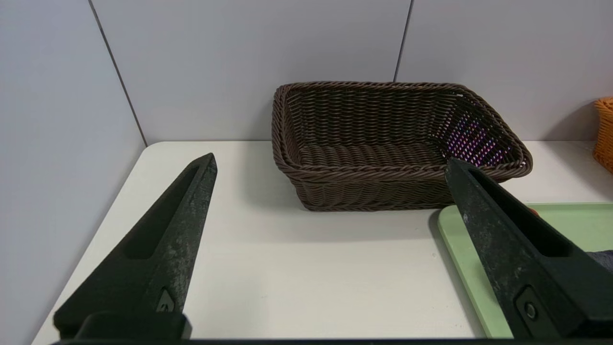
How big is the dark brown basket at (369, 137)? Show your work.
Real span ≈ 29.3 cm
Opposite edges: (273, 146), (524, 146)
Apparent span = 524 - 273 = 251 px
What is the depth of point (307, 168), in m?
0.324
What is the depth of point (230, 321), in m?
0.301
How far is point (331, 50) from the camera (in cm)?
43.0
